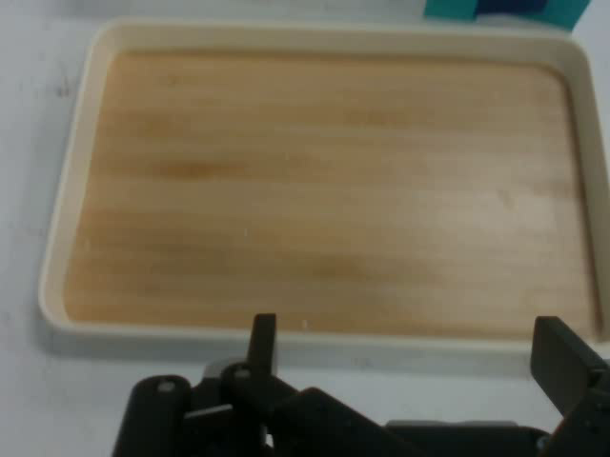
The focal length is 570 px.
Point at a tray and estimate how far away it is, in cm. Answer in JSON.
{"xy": [67, 238], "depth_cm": 32.1}
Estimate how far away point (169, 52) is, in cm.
36.7
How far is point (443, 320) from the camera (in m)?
0.308
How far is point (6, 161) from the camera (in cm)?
34.4
